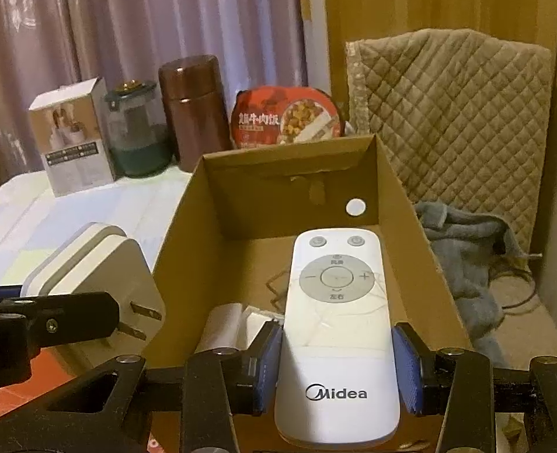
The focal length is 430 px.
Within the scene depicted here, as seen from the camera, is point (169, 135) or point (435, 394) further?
point (169, 135)

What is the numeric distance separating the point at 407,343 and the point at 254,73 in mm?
1622

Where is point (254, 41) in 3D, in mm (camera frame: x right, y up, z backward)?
(-105, 691, -1543)

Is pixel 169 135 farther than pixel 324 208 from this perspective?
Yes

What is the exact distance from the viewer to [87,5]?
4.526ft

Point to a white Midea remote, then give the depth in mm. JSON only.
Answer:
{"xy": [338, 326], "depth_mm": 143}

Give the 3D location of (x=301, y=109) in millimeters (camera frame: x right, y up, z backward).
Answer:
(36, 195, -711)

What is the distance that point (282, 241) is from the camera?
1.869ft

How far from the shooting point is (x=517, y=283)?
2.795 feet

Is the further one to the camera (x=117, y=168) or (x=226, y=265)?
(x=117, y=168)

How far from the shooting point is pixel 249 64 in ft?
5.17

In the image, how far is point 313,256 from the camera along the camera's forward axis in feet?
0.58

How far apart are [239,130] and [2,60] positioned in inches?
56.84

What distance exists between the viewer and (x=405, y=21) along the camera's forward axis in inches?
28.97

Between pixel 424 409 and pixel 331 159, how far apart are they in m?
0.44

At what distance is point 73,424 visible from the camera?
0.06m

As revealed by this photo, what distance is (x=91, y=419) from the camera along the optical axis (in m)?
0.07

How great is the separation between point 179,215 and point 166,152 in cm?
42.6
